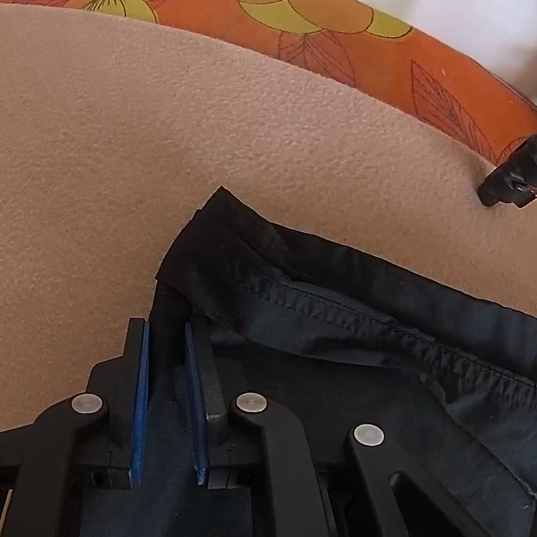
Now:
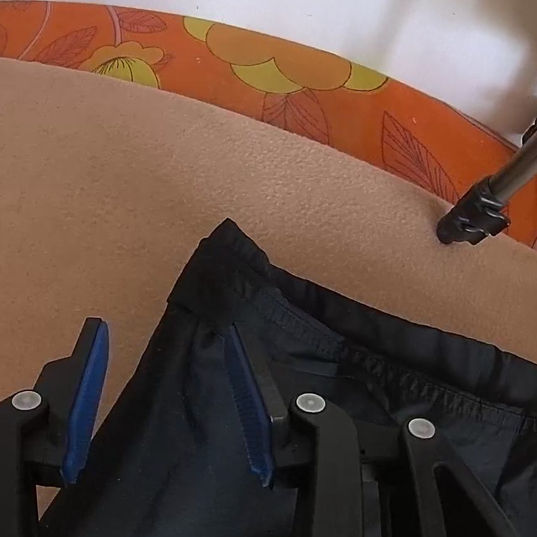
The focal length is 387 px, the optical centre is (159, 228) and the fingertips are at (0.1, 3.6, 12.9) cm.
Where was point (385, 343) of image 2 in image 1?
[441, 322]
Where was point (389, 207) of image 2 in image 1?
[428, 161]
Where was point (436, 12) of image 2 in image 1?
out of view
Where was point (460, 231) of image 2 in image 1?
[511, 189]
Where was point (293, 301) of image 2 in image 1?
[313, 278]
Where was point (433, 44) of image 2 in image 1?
out of view
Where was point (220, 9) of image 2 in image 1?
out of view
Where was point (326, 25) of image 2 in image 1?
out of view
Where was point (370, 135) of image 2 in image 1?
[400, 83]
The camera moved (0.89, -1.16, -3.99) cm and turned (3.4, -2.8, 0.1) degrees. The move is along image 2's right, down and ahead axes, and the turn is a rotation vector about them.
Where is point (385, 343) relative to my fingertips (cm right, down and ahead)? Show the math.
Match in image 1: (441, 322)
Lens distortion: too large to triangulate
Estimated depth ≈ 14.4 cm
Right of the camera ≈ 10.0 cm
Down from the camera ≈ 5.1 cm
From the fingertips = (right, down, depth) − fingertips = (10.0, 5.1, 14.4) − (0.1, 3.6, 12.9) = (9.9, 1.5, 1.5) cm
Would the fingertips close on that exact spot? no
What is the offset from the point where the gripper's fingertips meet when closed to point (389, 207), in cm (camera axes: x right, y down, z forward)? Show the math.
Match in image 1: (428, 161)
Lens distortion: too large to triangulate
Estimated depth ≈ 18.2 cm
Right of the camera ≈ 12.4 cm
Down from the camera ≈ -1.1 cm
From the fingertips = (right, down, depth) − fingertips = (12.4, -1.1, 18.2) − (0.1, 3.6, 12.9) = (12.3, -4.7, 5.3) cm
Would the fingertips close on that exact spot? no
